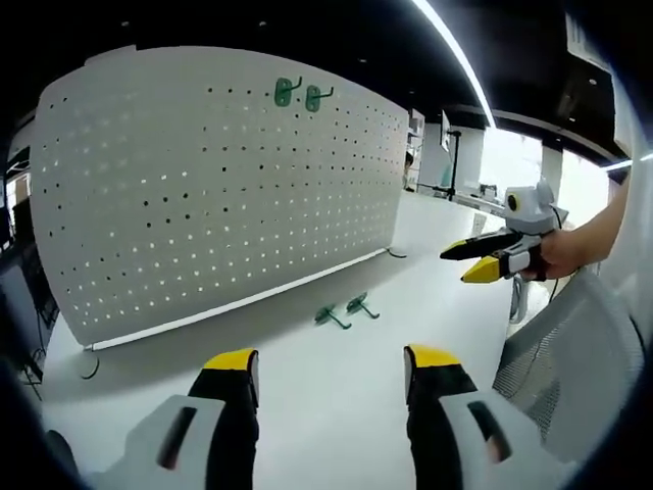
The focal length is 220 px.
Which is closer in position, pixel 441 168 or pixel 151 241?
pixel 151 241

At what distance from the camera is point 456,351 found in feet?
0.80

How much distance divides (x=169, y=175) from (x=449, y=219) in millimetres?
1166

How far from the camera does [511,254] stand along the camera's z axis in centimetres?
18.7

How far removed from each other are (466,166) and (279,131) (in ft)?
18.42

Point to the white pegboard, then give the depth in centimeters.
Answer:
(219, 184), 23.3 centimeters

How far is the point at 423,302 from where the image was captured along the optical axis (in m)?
0.35

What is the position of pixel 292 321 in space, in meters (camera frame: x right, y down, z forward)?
(-0.053, 0.103, 0.298)

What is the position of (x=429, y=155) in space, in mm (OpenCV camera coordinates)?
(2422, -2273, 4482)

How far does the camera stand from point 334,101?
0.29m

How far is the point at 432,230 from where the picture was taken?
0.79 metres

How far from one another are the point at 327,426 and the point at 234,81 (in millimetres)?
394

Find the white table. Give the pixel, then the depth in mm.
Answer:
[327, 388], 200 mm

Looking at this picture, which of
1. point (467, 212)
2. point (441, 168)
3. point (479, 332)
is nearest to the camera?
point (479, 332)

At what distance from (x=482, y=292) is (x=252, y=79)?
57.2cm

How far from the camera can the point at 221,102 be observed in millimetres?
191

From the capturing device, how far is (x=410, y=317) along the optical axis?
0.32 m

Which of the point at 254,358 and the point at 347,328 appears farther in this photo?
the point at 347,328

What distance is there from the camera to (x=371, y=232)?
490 mm
